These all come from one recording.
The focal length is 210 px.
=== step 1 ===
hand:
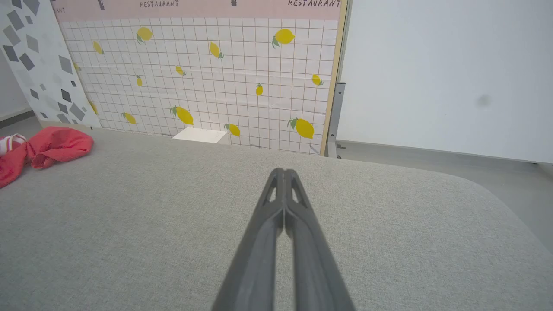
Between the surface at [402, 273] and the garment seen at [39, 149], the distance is 0.637 m.
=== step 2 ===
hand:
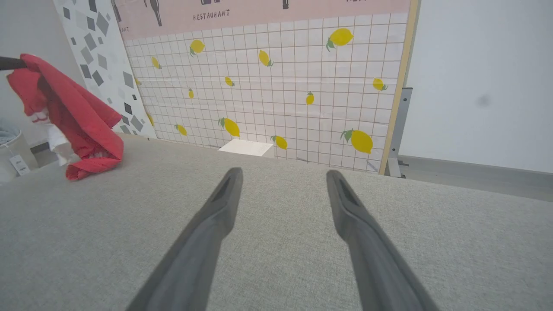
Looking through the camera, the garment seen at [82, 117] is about 0.357 m away.
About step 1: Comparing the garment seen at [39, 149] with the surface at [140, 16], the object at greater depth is the surface at [140, 16].
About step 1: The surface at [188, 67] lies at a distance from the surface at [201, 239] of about 0.862 m.
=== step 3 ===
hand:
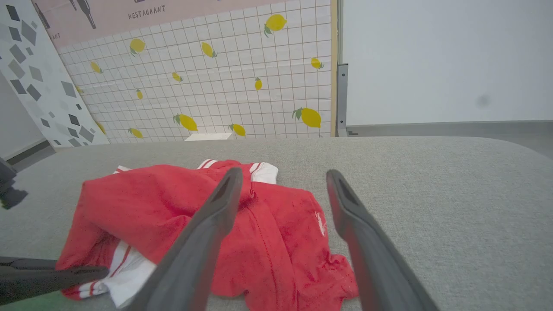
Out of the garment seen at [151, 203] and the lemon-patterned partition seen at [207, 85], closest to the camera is the garment.
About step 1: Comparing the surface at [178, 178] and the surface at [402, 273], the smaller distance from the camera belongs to the surface at [402, 273].
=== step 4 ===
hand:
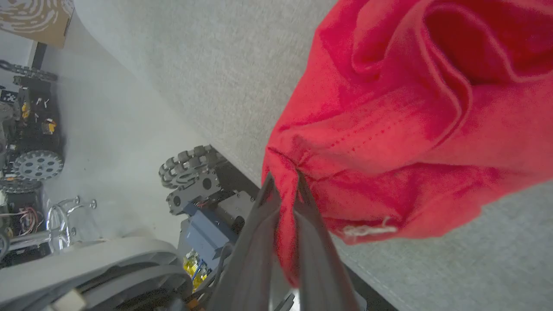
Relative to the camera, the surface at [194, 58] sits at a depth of 0.187 m.
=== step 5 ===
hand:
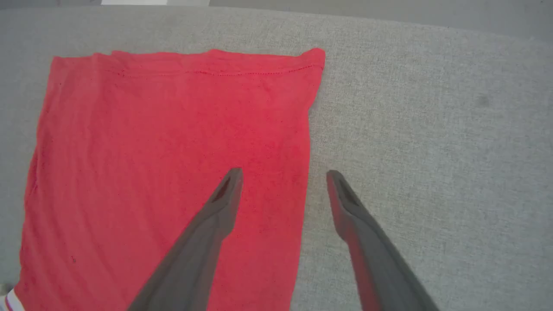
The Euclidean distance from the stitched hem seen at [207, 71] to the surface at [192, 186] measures 0.120 m.
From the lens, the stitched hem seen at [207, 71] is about 0.225 m away.
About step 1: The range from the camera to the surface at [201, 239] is 0.269 m.
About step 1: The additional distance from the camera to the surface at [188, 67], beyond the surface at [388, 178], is 0.523 m.
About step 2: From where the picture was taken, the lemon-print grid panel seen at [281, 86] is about 0.843 m away.
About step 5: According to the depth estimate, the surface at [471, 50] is 0.190 m from the camera.
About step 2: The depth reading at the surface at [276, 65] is 0.812 m.
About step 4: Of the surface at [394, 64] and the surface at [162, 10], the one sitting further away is the surface at [162, 10].
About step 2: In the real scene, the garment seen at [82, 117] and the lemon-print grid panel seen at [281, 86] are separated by 0.634 m, point to point.
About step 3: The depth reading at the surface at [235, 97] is 0.918 m.
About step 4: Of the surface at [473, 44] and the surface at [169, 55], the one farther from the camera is the surface at [169, 55].
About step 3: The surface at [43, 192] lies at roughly 0.351 m from the camera.
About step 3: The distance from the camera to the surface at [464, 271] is 0.168 m.
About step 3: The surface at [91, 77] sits 1.007 m from the camera.
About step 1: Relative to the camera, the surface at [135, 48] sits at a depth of 0.922 m.
